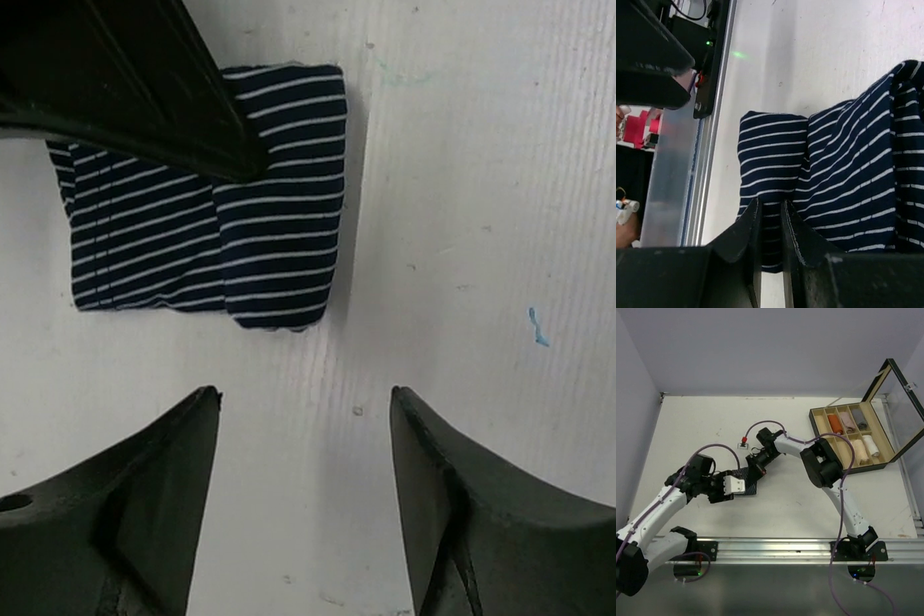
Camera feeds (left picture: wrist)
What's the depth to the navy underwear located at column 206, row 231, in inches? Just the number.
8.4
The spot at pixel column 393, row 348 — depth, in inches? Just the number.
8.3
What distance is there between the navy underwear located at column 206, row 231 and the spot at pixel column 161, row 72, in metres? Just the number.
0.065
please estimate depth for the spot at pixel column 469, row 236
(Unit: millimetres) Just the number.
196
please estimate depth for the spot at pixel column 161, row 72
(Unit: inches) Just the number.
6.5
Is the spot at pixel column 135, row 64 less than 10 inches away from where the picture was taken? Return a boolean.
true
